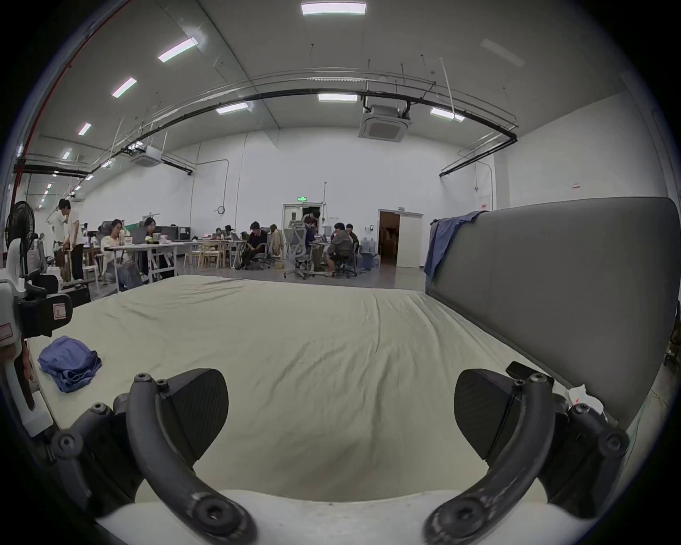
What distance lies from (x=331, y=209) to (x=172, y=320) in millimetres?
6833

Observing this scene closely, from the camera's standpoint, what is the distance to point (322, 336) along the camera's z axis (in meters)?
0.657

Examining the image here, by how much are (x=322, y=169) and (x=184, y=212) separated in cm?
632.0

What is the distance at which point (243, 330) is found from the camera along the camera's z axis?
632 millimetres

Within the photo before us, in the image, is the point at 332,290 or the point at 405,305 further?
the point at 332,290

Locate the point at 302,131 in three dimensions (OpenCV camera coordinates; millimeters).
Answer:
(-1446, -5430, 6432)

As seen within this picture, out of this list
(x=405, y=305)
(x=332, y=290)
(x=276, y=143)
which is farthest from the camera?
(x=276, y=143)

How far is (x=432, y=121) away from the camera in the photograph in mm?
5117

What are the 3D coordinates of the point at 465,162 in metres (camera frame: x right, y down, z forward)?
(3.995, -3.502, 4.996)

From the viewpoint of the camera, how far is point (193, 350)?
451 mm

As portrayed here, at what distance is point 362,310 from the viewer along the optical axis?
0.931 metres

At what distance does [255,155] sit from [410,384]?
859.1cm

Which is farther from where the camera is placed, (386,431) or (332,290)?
(332,290)

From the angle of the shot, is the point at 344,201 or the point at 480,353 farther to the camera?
the point at 344,201

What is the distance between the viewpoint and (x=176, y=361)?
1.248ft

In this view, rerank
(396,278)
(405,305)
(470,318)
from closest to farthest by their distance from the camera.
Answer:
(470,318) < (405,305) < (396,278)

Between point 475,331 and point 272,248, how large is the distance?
5.425 metres

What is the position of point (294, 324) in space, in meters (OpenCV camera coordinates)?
(-0.175, 0.196, 0.733)

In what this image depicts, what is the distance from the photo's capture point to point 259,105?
4.506 meters

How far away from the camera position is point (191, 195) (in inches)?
266.93

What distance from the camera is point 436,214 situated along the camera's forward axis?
272.22 inches

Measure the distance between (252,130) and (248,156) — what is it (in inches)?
45.25

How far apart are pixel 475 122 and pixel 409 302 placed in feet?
23.577
